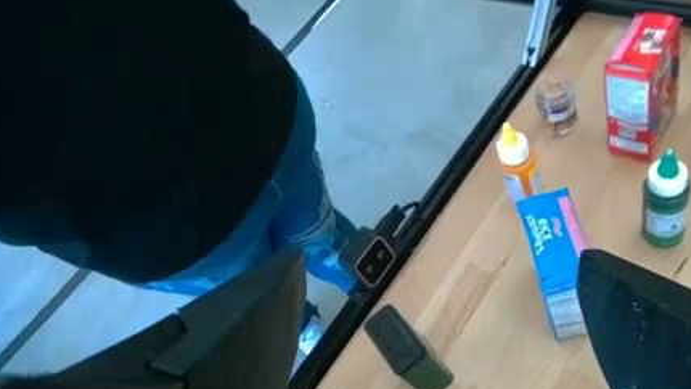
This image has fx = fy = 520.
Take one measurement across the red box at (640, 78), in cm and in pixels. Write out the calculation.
Actual span ≈ 13.8 cm
Opposite edges: (637, 158), (644, 13)
Span in the image = √((644 - 637)² + (158 - 13)²) = 145 px
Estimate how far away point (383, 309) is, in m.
0.437
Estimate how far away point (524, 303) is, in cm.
48.4
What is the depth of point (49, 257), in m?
2.167
